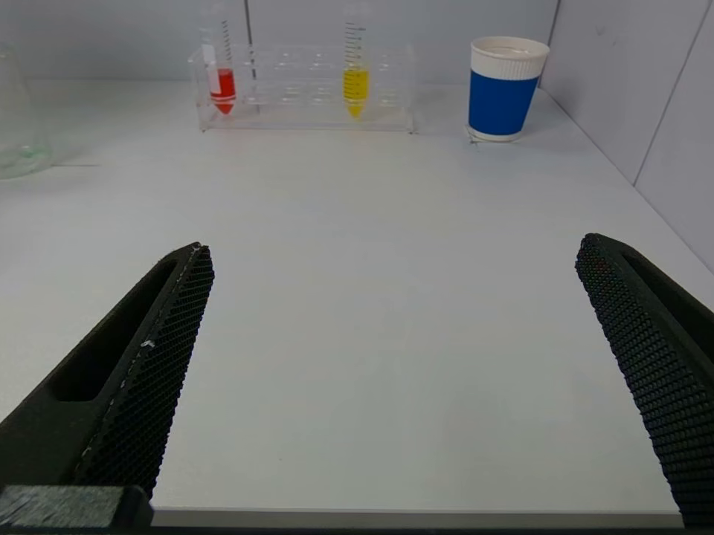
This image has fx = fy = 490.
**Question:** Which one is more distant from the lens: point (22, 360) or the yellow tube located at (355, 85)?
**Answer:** yellow tube located at (355, 85)

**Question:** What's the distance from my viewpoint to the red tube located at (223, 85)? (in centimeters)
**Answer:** 51.9

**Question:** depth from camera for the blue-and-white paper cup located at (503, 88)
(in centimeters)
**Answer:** 48.1

